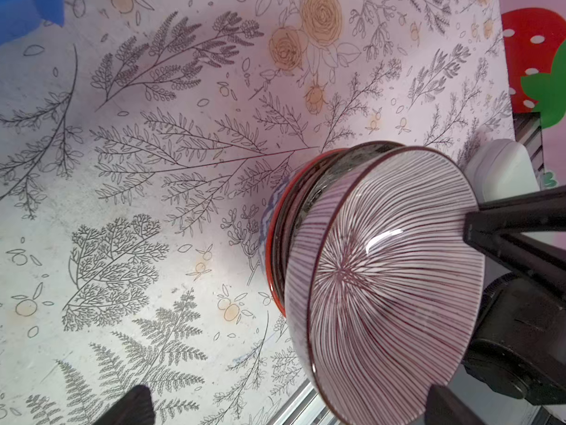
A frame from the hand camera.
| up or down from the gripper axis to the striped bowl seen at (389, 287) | down |
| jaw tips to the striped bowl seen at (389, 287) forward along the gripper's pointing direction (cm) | 8.5 |
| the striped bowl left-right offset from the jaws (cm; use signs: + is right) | 5.9 |
